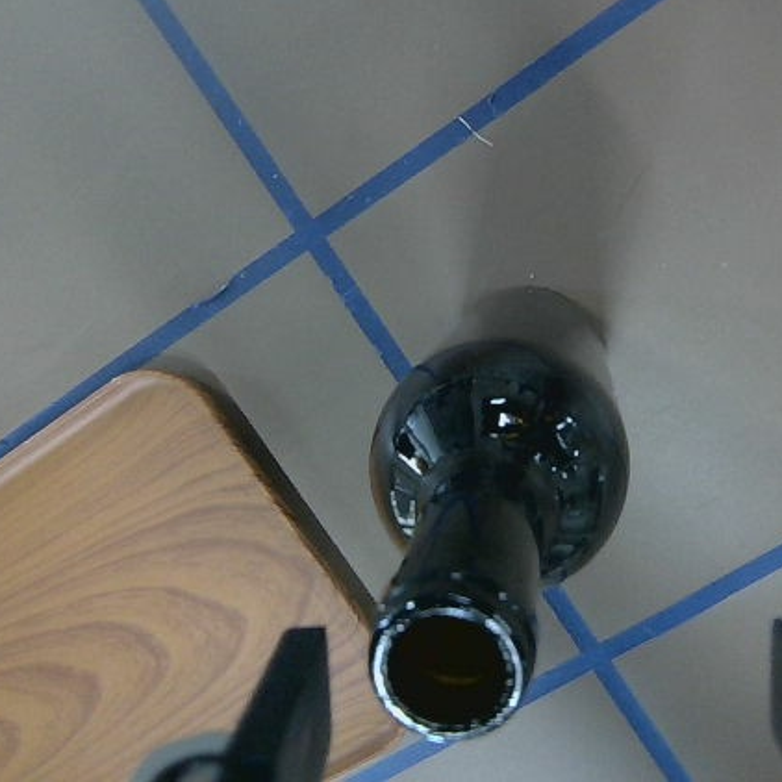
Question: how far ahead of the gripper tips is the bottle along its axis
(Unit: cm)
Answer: 4.4

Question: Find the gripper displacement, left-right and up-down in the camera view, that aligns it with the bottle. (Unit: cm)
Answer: left by 0.8, then up by 2.6

